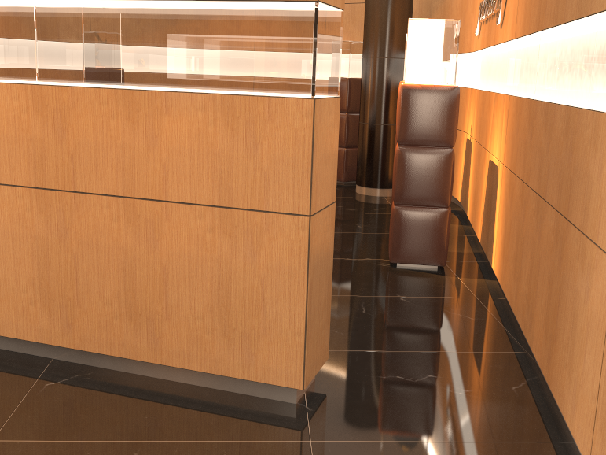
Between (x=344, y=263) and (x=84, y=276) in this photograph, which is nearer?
(x=84, y=276)

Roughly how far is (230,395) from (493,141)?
11.2ft

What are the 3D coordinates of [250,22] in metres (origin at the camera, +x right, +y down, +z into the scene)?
(-0.23, -0.89, 3.01)

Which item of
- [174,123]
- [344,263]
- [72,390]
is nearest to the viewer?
[174,123]

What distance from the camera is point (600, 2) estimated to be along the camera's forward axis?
9.39 ft

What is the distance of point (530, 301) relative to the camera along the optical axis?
12.9 ft

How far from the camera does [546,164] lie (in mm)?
3725

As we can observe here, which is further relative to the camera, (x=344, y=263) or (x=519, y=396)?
(x=344, y=263)

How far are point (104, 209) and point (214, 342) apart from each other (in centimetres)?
84

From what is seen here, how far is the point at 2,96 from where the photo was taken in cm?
349

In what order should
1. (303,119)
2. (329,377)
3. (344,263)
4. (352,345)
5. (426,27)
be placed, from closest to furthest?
(303,119) → (329,377) → (352,345) → (426,27) → (344,263)

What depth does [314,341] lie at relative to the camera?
335cm

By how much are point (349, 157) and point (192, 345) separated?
6.74 meters

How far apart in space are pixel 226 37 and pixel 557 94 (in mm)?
1744

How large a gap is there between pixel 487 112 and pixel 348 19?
4.83 metres

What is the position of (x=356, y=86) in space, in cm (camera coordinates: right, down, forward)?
(75, -196, 969)

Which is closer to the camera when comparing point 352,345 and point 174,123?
point 174,123

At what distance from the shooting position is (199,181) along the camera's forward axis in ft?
10.6

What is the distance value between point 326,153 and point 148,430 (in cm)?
146

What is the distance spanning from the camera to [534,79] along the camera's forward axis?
13.8 feet

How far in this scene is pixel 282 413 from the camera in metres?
3.27

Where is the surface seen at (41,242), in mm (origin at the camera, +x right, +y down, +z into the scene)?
(-1339, 78, 3590)

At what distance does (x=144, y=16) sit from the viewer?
3.16m
